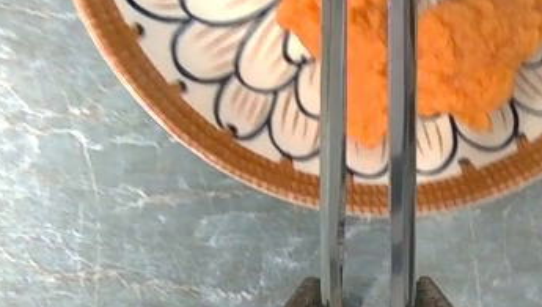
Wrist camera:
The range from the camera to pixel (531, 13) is 21.1 centimeters.
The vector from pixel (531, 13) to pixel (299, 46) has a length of 8.0 centimeters.
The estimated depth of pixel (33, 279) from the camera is 27.3 centimeters.
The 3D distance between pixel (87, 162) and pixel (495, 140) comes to 14.9 centimeters.
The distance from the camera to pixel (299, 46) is 24.5 centimeters.
